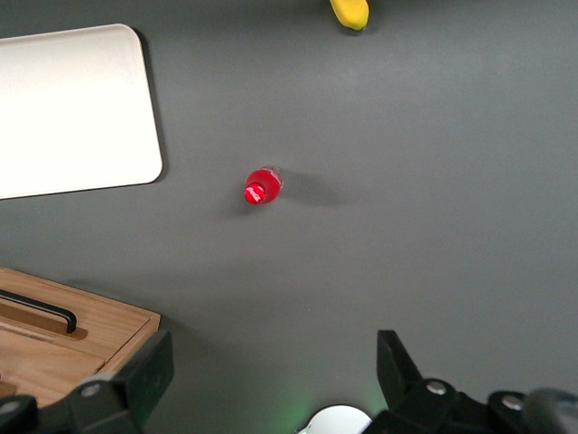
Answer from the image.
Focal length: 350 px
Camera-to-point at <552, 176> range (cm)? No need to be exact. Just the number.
62
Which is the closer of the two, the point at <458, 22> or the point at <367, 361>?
point at <458, 22>
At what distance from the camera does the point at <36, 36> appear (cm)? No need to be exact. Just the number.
60
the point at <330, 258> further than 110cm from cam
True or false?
false
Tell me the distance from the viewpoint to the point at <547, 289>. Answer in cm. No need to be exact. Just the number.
67
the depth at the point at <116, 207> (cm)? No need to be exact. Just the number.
66
